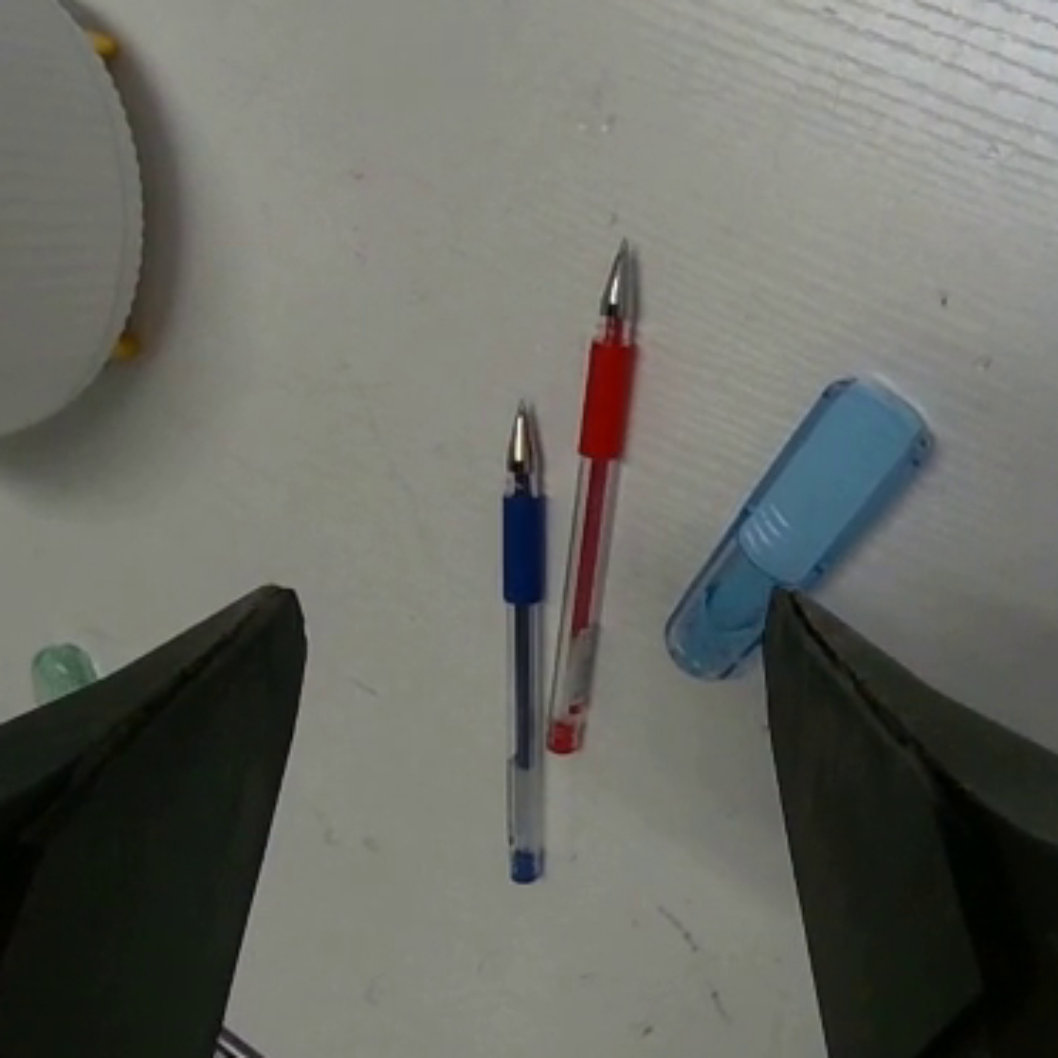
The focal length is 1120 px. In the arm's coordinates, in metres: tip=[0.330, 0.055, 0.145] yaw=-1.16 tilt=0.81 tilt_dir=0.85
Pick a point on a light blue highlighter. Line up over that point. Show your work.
Light blue highlighter: pixel (857, 447)
Going straight down, the gripper lands at: (772, 482)
Offset right in the image ≈ 0.019 m
Offset up in the image ≈ 0.009 m
Image right, in the arm's axes = (cos(yaw), sin(yaw)) = (cos(-1.16), sin(-1.16)) = (0.399, -0.917)
Image up, in the arm's axes = (-sin(yaw), cos(yaw)) = (0.917, 0.399)
Move = offset right * image right + offset up * image up = 0.019 * (0.399, -0.917) + 0.009 * (0.917, 0.399) = (0.016, -0.014) m
Goal = tip + move = (0.330, 0.055) + (0.016, -0.014) = (0.346, 0.041) m
Length of the move = sqrt(0.016^2 + (-0.014)^2) = 0.021 m
Already lined up (within 0.02 m)? 0.021 >= 0.02, so no
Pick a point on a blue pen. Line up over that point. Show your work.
Blue pen: pixel (524, 504)
Going straight down, the gripper lands at: (772, 482)
Offset right in the image ≈ -0.067 m
Offset up in the image ≈ -0.012 m
Image right, in the arm's axes = (cos(yaw), sin(yaw)) = (cos(-1.16), sin(-1.16)) = (0.399, -0.917)
Image up, in the arm's axes = (-sin(yaw), cos(yaw)) = (0.917, 0.399)
Move = offset right * image right + offset up * image up = -0.067 * (0.399, -0.917) + (-0.012) * (0.917, 0.399) = (-0.038, 0.057) m
Goal = tip + move = (0.330, 0.055) + (-0.038, 0.057) = (0.292, 0.112) m
Length of the move = sqrt((-0.038)^2 + 0.057^2) = 0.069 m
Already lined up (within 0.02 m)? 0.069 >= 0.02, so no
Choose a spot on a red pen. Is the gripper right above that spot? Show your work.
Red pen: pixel (612, 354)
Going straight down, the gripper lands at: (772, 482)
Offset right in the image ≈ -0.042 m
Offset up in the image ≈ 0.028 m
Image right, in the arm's axes = (cos(yaw), sin(yaw)) = (cos(-1.16), sin(-1.16)) = (0.399, -0.917)
Image up, in the arm's axes = (-sin(yaw), cos(yaw)) = (0.917, 0.399)
Move = offset right * image right + offset up * image up = -0.042 * (0.399, -0.917) + 0.028 * (0.917, 0.399) = (0.009, 0.050) m
Goal = tip + move = (0.330, 0.055) + (0.009, 0.050) = (0.339, 0.105) m
Length of the move = sqrt(0.009^2 + 0.050^2) = 0.051 m
Lined up (within 0.02 m)? 0.051 >= 0.02, so no
